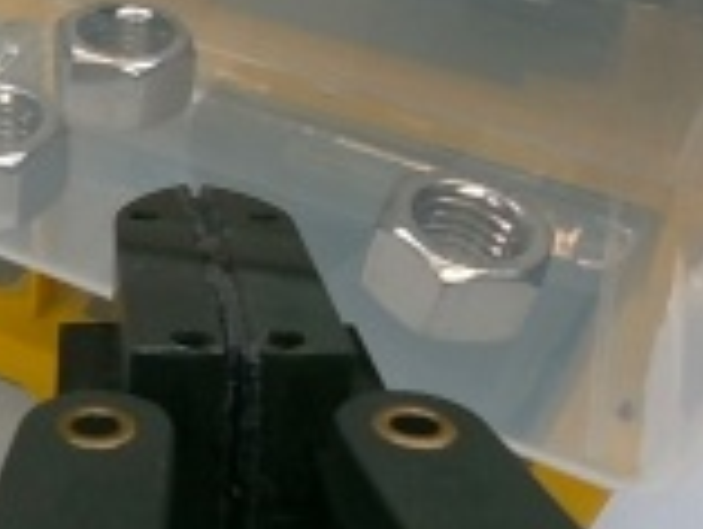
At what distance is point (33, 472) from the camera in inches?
2.56

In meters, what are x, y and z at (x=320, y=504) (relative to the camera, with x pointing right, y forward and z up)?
(-0.003, 0.085, -0.020)

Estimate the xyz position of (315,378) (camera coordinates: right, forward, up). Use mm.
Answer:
(-3, 84, -10)

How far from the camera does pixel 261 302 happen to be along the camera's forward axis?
9.1cm

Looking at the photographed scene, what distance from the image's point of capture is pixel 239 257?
4.10 inches

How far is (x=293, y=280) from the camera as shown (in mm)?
96

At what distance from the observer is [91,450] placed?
0.07 metres

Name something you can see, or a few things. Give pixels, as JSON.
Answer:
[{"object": "clear drawer", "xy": [414, 56]}]

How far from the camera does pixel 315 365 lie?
0.08 metres

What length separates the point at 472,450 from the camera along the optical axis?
0.08 metres

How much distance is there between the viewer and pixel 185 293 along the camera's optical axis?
9.1 cm
